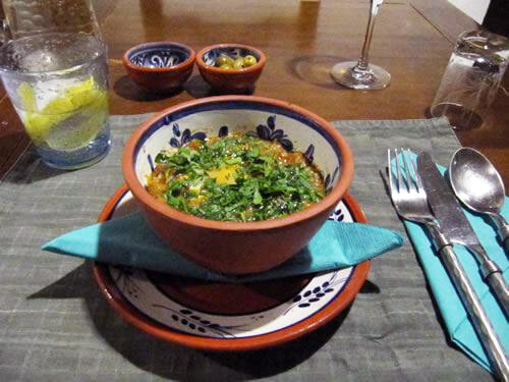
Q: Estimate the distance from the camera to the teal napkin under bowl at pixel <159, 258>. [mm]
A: 310 millimetres
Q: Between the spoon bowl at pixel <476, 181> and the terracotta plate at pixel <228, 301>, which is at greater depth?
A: the spoon bowl
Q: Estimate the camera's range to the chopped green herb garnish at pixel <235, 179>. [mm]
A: 336 millimetres
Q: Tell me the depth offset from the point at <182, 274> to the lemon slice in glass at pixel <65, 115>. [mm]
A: 111 millimetres
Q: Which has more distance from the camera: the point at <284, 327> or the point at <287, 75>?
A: the point at <287, 75>
